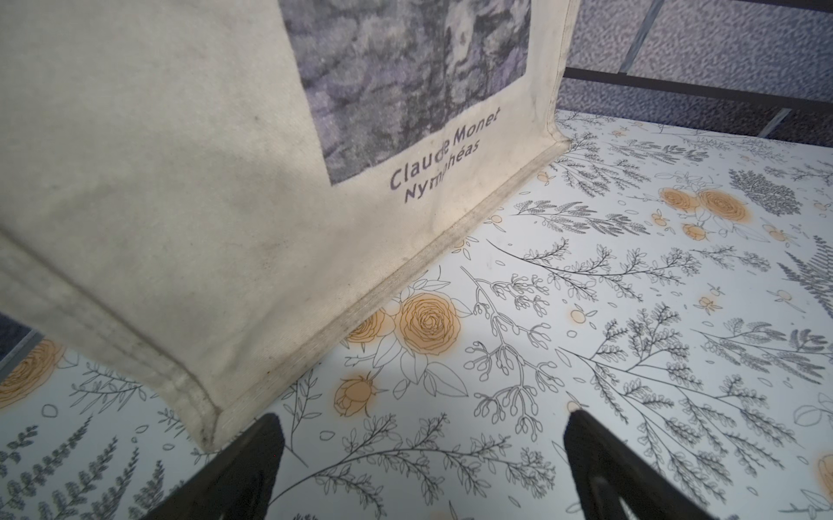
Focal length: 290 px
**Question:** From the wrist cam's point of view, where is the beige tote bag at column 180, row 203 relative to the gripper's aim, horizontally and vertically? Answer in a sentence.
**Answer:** The sideways and vertical offset from the gripper's axis to the beige tote bag at column 180, row 203 is 7.4 centimeters to the left and 6.2 centimeters up.

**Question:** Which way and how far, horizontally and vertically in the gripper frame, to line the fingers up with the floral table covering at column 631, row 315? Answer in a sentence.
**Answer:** It's 13.7 centimeters to the right and 2.9 centimeters down in the gripper's frame.

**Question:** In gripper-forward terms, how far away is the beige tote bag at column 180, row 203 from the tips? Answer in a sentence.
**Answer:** Along the tool axis, the beige tote bag at column 180, row 203 sits beyond the tool tip by 2.5 centimeters.

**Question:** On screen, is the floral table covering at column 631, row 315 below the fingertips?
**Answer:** No.

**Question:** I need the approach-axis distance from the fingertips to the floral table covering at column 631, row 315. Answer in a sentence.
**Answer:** Measured along the approach axis, the fingertips are short of the floral table covering at column 631, row 315 by 9.2 centimeters.

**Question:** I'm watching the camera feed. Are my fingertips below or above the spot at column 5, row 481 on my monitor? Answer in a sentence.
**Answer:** The fingertips appear above the spot at column 5, row 481 in the frame.

